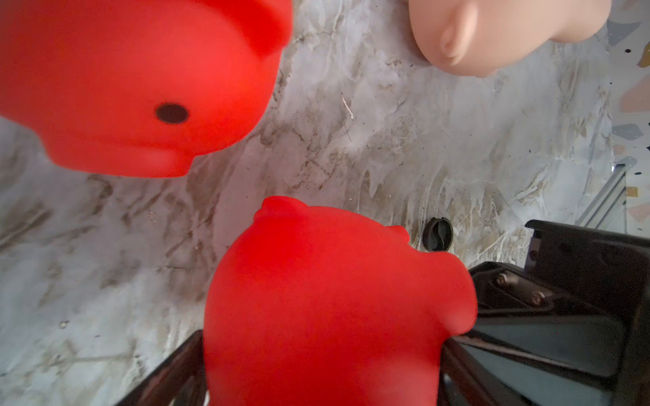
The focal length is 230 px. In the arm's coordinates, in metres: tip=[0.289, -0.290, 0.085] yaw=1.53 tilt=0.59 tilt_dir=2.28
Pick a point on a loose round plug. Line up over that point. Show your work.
Loose round plug: pixel (437, 234)
Where the gripper would land: (321, 340)
Error right in the picture ≈ 0.157 m
Error up in the picture ≈ 0.018 m
Picture right, in the arm's axes = (cos(yaw), sin(yaw)) = (cos(1.53), sin(1.53)) = (0.041, 0.999)
Picture up, in the arm's axes = (-sin(yaw), cos(yaw)) = (-0.999, 0.041)
Move = error right × picture right + error up × picture up = 0.157 × (0.041, 0.999) + 0.018 × (-0.999, 0.041) = (-0.012, 0.158) m
Goal = tip + move = (0.289, -0.290) + (-0.012, 0.158) = (0.277, -0.132) m
Distance to move = √((-0.012)² + 0.158²) = 0.158 m
Lined up before moving (within 0.02 m)? 0.158 ≥ 0.02, so no
